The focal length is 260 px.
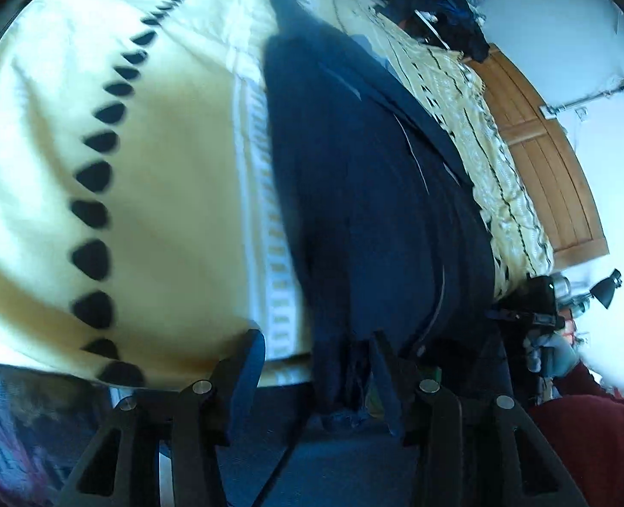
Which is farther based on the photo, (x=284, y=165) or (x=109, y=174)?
(x=284, y=165)

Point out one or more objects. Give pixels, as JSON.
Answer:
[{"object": "navy garment", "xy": [365, 190]}]

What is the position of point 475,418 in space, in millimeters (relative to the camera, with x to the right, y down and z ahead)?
(52, 52, 59)

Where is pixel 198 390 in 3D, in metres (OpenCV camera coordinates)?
(-0.036, 0.043, 0.069)

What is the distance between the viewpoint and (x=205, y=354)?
97 millimetres

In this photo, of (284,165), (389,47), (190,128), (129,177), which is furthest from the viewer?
(389,47)

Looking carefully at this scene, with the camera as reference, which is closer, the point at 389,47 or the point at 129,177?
the point at 129,177

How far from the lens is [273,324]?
0.403 ft

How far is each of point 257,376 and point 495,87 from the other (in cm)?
181.5

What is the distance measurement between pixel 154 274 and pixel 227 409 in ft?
0.198

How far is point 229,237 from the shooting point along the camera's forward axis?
0.120 metres

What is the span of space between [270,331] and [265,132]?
127 mm

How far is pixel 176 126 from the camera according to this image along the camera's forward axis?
0.115 metres

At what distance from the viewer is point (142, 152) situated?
3.89 inches

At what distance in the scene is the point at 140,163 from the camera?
97 mm

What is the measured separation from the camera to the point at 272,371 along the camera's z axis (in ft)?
0.385

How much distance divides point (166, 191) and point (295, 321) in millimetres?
90

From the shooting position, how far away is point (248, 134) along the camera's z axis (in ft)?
0.488
